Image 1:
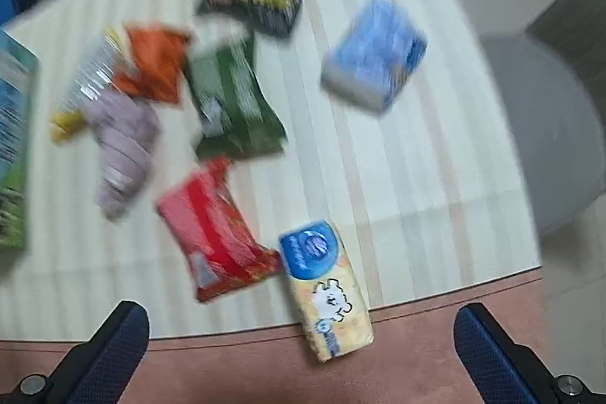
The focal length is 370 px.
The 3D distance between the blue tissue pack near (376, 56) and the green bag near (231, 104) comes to 0.130 meters.
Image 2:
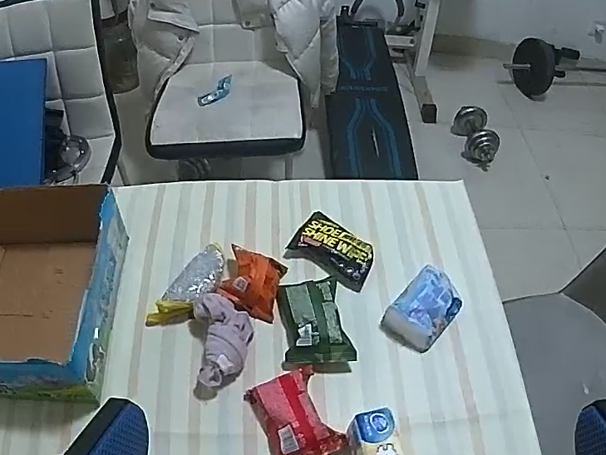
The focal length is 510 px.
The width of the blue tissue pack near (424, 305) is 0.074 meters.
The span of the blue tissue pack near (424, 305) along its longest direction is 0.104 meters.
